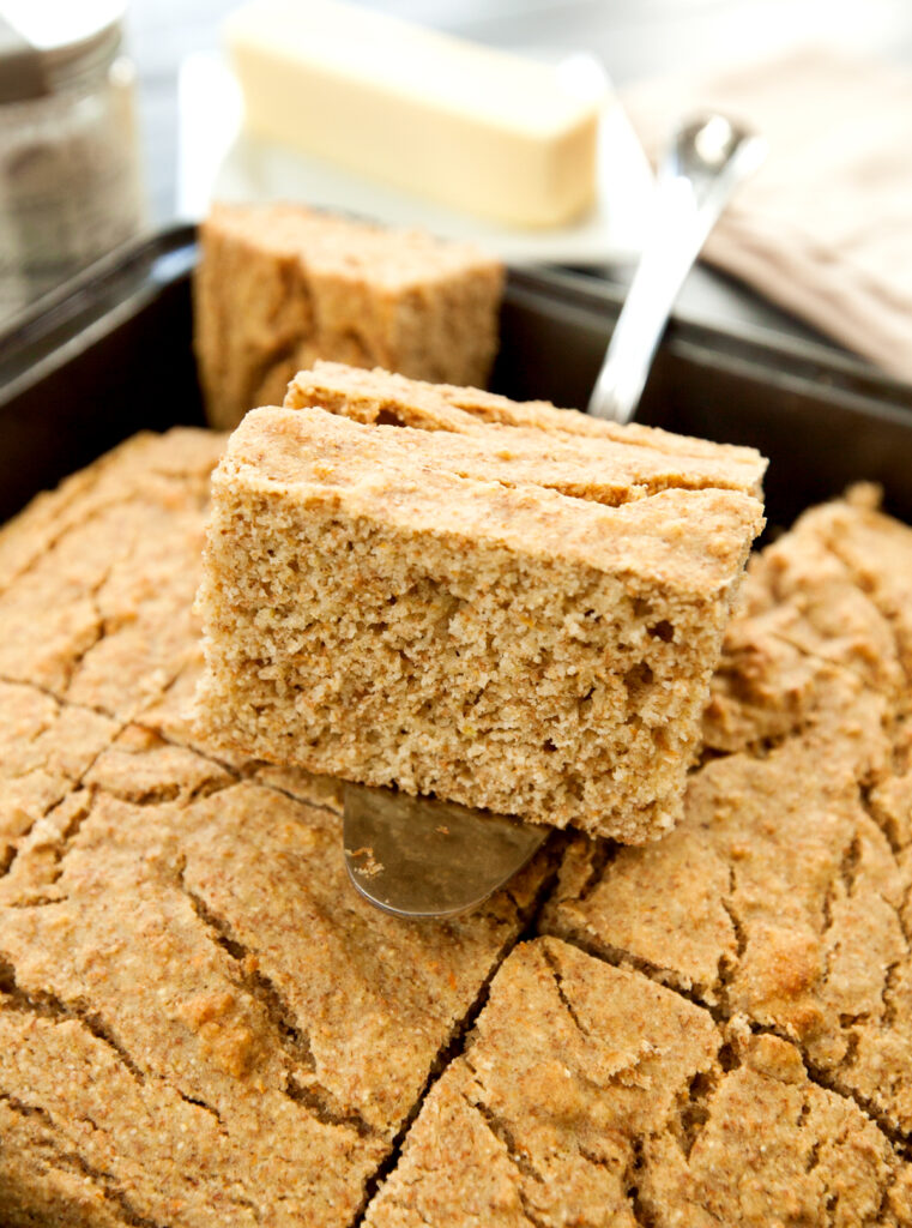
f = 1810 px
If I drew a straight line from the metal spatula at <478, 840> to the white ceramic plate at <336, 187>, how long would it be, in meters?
0.228 m
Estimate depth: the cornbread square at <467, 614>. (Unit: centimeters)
26.9 cm
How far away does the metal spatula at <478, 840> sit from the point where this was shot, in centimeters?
28.8 cm
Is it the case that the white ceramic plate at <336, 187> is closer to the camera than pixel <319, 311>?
no
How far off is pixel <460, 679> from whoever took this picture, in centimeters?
27.6 cm
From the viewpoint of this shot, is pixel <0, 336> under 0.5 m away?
yes
